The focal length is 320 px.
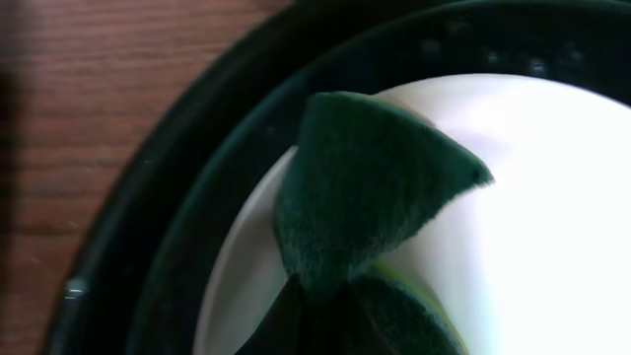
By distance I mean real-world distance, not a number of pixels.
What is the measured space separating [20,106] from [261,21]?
10.6 cm

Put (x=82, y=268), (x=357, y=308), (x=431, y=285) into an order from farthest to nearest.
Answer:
(x=431, y=285) → (x=82, y=268) → (x=357, y=308)

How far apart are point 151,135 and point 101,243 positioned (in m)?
0.04

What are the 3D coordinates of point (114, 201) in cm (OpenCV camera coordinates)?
(-7.7, 0.9, 12.1)

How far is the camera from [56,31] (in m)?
0.14

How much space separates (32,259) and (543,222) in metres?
0.20

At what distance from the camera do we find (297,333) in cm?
6.3

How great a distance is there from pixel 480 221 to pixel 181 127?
12.3 cm

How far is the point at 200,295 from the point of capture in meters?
0.12

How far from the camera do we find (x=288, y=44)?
0.426 feet

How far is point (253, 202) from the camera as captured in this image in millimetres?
128

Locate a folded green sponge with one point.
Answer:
(365, 198)

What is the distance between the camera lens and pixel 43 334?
11.2 centimetres

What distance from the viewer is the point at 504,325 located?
0.426ft

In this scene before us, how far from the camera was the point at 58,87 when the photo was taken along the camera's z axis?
0.436 ft

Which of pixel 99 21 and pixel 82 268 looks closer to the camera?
pixel 82 268

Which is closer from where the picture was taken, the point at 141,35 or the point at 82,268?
the point at 82,268

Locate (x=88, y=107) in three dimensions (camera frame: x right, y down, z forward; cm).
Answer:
(-9.5, -2.9, 13.1)
